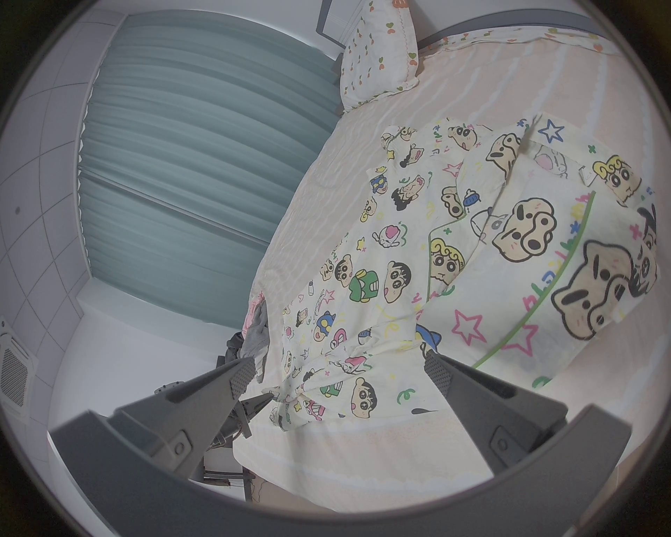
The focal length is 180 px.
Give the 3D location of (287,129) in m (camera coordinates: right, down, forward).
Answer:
(-0.373, -1.090, 1.175)

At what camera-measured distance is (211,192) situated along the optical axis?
4.338 ft

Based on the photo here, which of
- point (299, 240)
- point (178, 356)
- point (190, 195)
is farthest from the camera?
point (178, 356)

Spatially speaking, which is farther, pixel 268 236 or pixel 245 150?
pixel 268 236

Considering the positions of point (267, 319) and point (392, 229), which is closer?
point (392, 229)

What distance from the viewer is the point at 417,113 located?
280mm

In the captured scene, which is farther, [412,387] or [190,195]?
[190,195]

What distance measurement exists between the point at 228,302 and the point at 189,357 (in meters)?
0.95

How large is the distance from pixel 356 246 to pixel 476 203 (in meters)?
0.20

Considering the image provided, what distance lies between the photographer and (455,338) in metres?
0.11

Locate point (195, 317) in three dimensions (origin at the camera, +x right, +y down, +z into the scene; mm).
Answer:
(-1976, 686, 2135)

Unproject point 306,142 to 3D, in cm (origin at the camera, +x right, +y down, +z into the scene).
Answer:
(-22.9, -102.3, 126.9)

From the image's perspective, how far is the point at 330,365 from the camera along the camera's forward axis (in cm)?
23.1

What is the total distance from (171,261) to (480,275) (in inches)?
94.91

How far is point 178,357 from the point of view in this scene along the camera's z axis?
68.86 inches

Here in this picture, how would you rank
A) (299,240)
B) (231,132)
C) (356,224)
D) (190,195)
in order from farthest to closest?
(190,195), (231,132), (299,240), (356,224)

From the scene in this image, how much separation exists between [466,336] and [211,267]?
86.72 inches

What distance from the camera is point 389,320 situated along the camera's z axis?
0.20 meters

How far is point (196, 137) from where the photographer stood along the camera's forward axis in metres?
1.01

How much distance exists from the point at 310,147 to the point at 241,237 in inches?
41.21

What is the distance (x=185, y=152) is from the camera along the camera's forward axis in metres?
1.05

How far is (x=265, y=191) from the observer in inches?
56.79

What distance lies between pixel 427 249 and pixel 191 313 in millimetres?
2883
